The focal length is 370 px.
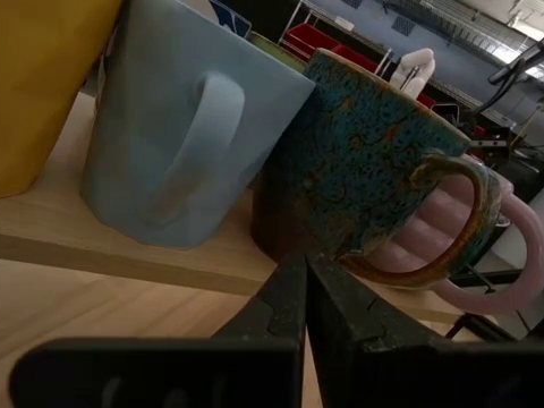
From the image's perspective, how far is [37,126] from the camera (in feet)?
0.447

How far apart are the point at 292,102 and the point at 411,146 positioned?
58 millimetres

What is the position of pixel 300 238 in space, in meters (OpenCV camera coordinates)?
(0.016, 0.019, 0.202)

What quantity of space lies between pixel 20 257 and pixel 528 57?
15.481 feet

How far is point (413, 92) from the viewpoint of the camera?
2.461 meters

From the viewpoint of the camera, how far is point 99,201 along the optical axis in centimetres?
16.2

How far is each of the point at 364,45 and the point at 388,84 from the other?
4.521 m

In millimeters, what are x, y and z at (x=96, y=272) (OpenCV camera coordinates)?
(-74, 29, 154)

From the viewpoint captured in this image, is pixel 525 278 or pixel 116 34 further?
pixel 525 278

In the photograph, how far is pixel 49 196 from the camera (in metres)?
0.159

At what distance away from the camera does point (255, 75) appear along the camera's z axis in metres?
0.134

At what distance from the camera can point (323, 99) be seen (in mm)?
174

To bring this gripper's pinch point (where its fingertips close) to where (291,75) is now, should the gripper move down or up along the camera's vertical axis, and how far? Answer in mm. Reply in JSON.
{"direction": "up", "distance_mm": 71}

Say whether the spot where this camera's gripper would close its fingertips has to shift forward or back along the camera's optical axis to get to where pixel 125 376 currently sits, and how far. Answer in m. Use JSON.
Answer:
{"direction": "back", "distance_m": 0.075}

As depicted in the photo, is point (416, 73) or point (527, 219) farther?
point (416, 73)

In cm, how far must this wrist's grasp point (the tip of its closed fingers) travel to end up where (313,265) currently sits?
1.7

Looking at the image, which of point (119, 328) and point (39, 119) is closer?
point (39, 119)

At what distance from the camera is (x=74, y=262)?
14.9cm

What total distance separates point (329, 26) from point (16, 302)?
184.65 inches

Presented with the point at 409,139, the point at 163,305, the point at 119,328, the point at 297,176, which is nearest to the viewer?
the point at 409,139

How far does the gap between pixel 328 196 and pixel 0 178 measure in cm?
13.8

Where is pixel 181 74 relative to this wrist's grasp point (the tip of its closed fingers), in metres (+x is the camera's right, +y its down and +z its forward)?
(-0.043, -0.065, 0.019)

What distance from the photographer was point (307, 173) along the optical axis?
0.186 m

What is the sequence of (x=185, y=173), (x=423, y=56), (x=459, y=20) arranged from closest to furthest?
(x=185, y=173), (x=423, y=56), (x=459, y=20)

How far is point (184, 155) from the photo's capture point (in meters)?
0.114

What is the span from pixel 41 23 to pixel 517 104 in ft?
17.325

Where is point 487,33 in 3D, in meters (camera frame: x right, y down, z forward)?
(2.415, -1.907, 4.051)
